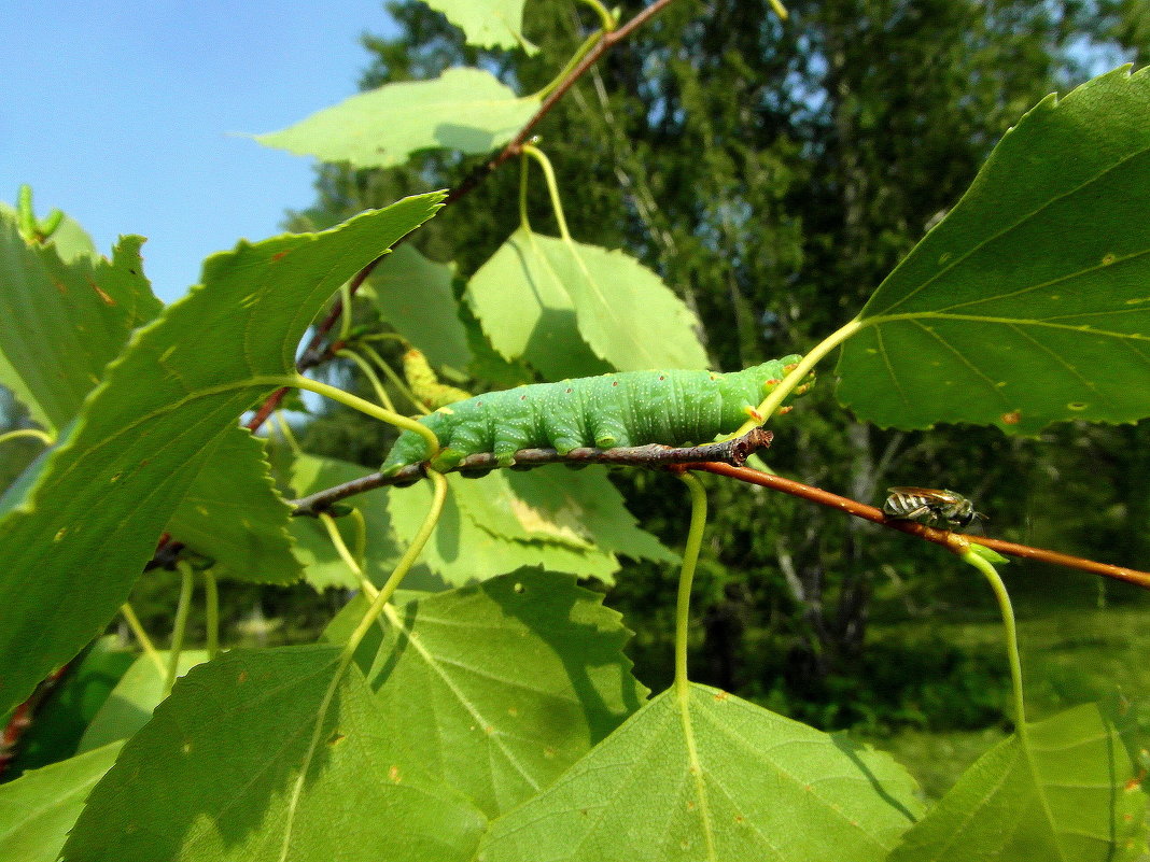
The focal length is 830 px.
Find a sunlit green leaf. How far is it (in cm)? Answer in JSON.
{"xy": [502, 682], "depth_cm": 10.7}
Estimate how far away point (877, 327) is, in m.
0.115
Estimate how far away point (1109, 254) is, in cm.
9.7
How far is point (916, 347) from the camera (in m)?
0.116
